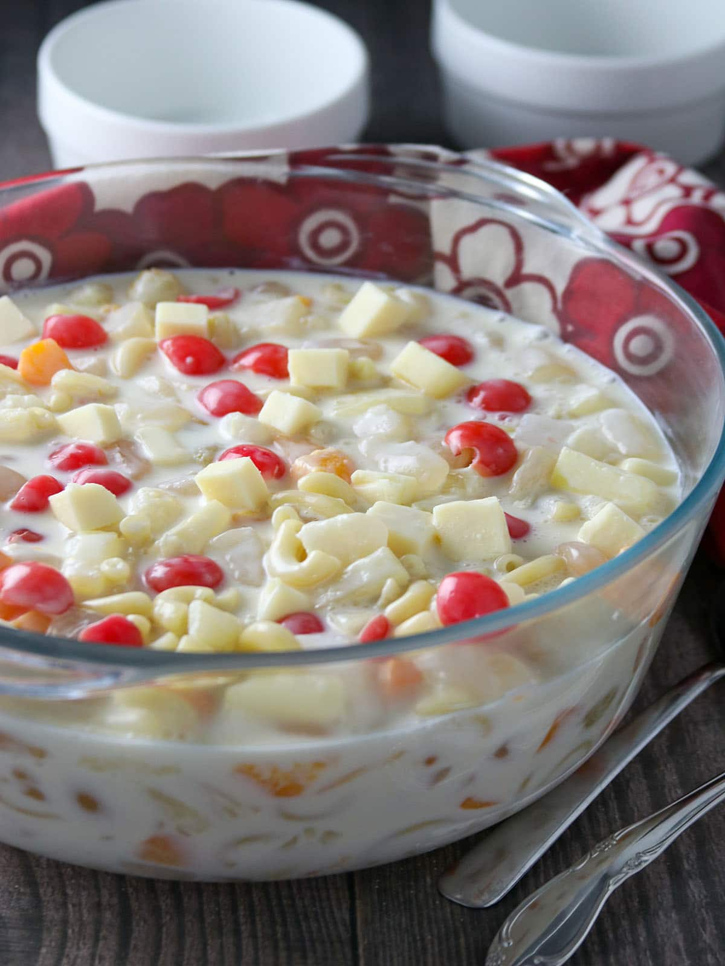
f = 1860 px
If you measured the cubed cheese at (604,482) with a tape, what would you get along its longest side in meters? 0.028 m or so.
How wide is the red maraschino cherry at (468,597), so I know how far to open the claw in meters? Roughly 0.015 m.
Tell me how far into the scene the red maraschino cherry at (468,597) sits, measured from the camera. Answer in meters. Roughly 0.407 m from the viewpoint.
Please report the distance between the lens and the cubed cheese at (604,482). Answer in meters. Its depth is about 0.476 m.
